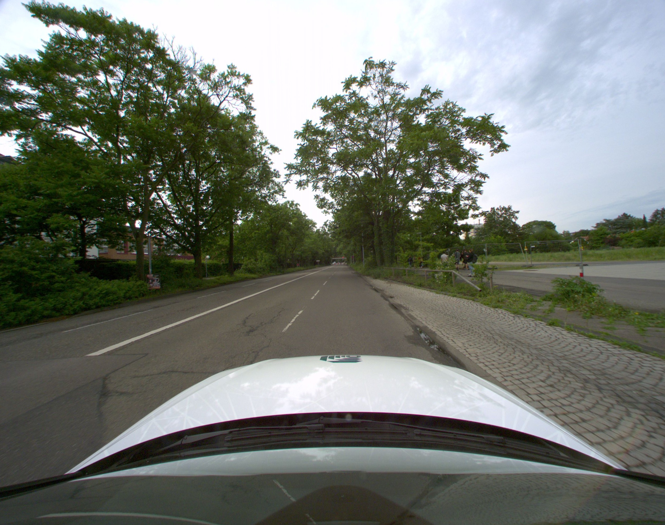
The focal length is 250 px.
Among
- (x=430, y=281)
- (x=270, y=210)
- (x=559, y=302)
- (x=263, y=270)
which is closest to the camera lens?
(x=559, y=302)

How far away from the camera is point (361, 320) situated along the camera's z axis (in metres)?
6.27

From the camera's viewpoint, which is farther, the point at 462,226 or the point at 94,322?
the point at 462,226

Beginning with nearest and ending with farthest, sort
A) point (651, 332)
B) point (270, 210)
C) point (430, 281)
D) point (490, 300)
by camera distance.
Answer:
point (651, 332)
point (490, 300)
point (430, 281)
point (270, 210)

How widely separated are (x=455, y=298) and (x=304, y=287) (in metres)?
8.57

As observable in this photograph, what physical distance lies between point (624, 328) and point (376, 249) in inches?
739

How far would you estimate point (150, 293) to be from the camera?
13.9 m

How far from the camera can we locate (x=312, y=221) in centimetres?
5602

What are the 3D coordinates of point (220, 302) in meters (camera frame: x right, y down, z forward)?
(-4.72, 1.66, 10.10)

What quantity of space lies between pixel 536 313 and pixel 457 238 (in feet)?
90.5

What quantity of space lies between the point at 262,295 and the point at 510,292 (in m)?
9.52

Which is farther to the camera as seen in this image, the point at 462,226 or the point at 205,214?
the point at 462,226

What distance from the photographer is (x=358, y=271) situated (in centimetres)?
3402

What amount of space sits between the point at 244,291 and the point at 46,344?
28.1ft

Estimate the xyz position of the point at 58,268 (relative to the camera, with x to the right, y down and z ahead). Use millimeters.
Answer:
(-11177, 310, 9968)

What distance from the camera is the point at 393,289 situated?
12.2 meters

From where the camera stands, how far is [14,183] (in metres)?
14.4

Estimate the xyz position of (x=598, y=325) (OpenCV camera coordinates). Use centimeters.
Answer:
(468, 113, 445)

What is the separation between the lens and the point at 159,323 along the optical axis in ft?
22.0

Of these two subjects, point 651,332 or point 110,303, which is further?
point 110,303

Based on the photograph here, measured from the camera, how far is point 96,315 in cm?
960

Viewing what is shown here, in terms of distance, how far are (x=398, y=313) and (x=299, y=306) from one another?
10.9ft

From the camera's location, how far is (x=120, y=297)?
11552mm
